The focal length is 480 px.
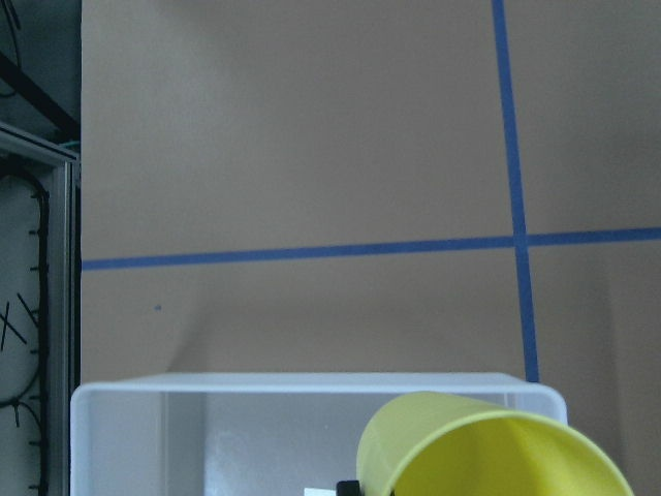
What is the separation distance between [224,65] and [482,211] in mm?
269

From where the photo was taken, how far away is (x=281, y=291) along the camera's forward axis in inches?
16.49

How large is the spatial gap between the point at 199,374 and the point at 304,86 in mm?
269

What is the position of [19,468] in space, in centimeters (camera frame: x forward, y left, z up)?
(118.8, 77.7, -54.3)

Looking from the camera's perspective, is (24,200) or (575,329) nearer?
(575,329)

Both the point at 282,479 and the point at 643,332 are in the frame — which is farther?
the point at 282,479

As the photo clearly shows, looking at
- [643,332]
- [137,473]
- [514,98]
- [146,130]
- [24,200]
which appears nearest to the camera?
[643,332]

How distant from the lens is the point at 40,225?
4.077 ft

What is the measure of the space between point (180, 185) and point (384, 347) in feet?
0.77

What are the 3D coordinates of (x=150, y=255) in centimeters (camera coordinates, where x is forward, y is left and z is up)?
(44.3, 16.6, -0.5)

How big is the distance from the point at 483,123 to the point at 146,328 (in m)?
0.35

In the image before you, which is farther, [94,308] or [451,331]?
[94,308]

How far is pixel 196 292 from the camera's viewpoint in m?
0.43

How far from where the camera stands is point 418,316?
39.7cm

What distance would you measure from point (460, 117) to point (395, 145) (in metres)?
0.06

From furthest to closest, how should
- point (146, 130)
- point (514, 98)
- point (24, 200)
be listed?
point (24, 200) → point (146, 130) → point (514, 98)

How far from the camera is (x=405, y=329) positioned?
398mm

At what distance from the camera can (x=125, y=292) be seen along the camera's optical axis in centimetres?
44.4

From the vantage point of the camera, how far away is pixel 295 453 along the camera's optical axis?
40.3 centimetres

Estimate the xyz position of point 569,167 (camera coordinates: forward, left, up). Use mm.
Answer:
(386, -192, 67)

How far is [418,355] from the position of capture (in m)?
0.39

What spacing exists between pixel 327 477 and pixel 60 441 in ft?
3.49

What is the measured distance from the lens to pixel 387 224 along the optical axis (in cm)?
40.8
